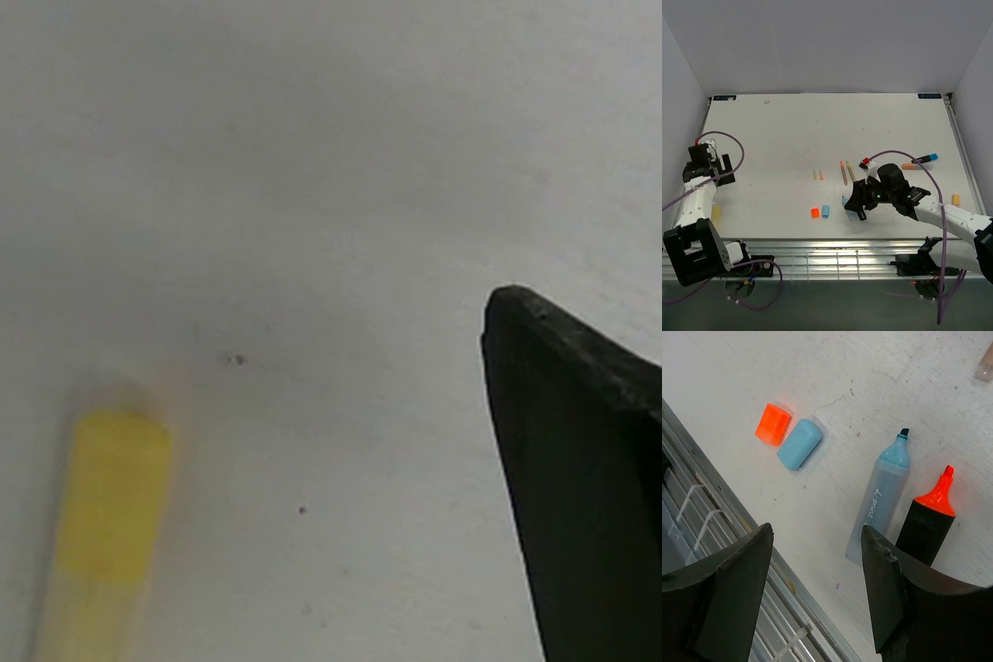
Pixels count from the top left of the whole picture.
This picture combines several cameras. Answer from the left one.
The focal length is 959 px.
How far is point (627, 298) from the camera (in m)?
0.210
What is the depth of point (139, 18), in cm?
21.1
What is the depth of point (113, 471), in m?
0.219
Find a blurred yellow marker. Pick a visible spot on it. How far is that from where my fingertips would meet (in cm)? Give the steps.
Where the fingertips would meet: at (217, 306), depth ~ 14.9 cm
Blurred yellow marker: at (100, 580), depth ~ 22.6 cm
Ahead = object depth - fingertip depth = 22.6 - 14.9 = 7.7 cm
Right of the fingertips ~ -3.1 cm
Down from the fingertips ~ 7.4 cm
Distance = sqrt(ahead**2 + right**2 + down**2) = sqrt(7.7**2 + (-3.1)**2 + 7.4**2) = 11.1 cm
